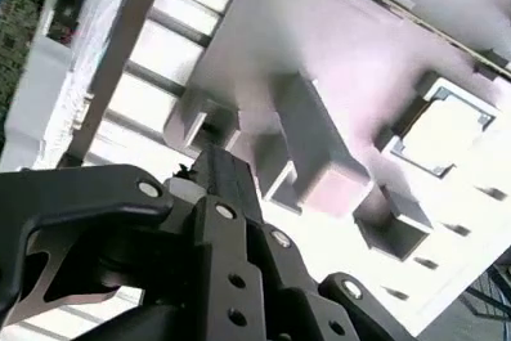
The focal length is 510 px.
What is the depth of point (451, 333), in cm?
158.7
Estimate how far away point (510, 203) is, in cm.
40.7
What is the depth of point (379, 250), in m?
0.383
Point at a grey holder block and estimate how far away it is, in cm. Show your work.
Location: (397, 237)
Edge pixels: (376, 249), (413, 201)
Apparent size = √((413 - 376)² + (249 - 201)²) = 61 px
True size ≈ 4.6 cm
Depth = focal length · true size / apparent size = 510 · 4.6 / 61 = 38.5 cm
